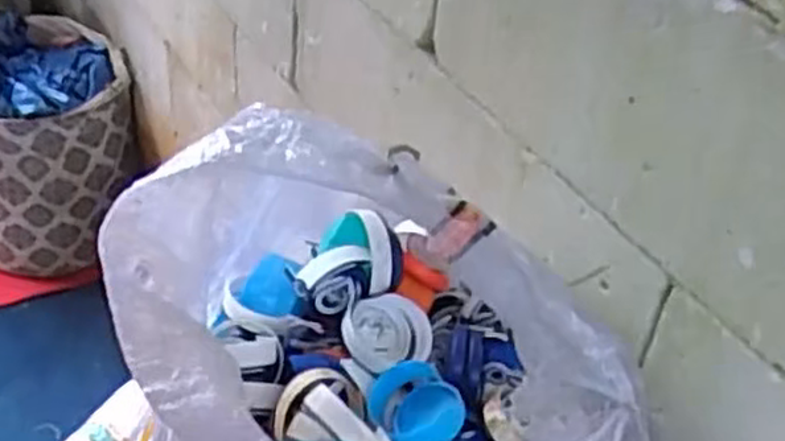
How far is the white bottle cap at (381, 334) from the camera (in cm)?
71.6
